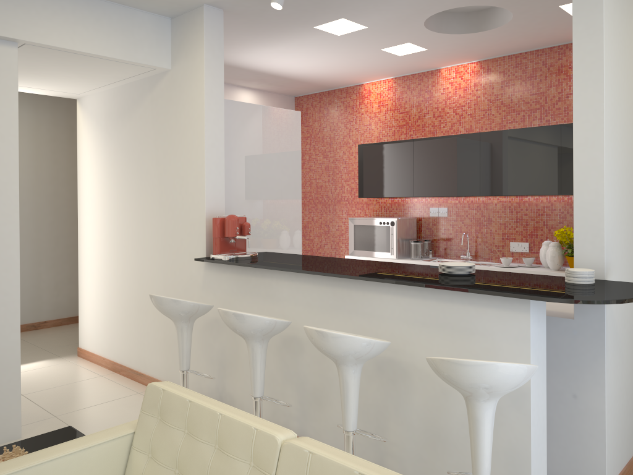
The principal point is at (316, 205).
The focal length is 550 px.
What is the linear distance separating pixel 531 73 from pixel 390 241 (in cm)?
233

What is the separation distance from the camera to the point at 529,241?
5672mm

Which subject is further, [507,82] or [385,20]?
[507,82]

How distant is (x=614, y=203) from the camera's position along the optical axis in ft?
9.93

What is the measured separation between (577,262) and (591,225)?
22cm

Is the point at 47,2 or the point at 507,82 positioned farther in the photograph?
the point at 507,82

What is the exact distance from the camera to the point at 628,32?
3249 millimetres

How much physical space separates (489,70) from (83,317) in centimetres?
510

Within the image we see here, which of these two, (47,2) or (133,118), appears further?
(133,118)

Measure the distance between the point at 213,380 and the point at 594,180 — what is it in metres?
3.02

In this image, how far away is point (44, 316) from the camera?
23.7 feet

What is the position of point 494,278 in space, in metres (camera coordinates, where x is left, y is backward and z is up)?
(-0.98, -3.00, -0.40)

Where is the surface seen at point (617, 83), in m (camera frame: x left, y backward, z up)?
(-1.68, -3.07, 0.68)

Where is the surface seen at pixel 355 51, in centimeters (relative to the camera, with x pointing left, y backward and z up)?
(-40, -565, 159)

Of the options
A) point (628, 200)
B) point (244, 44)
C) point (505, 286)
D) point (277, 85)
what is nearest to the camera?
point (505, 286)

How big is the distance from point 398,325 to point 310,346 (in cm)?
73

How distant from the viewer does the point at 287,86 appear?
7.33 metres

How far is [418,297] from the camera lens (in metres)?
2.96

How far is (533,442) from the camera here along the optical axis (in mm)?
2560

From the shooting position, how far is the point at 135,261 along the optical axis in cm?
505

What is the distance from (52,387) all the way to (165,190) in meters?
2.06

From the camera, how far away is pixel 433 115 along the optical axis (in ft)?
21.1

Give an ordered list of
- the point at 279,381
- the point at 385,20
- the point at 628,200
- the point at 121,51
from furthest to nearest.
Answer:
the point at 385,20 > the point at 121,51 > the point at 279,381 > the point at 628,200
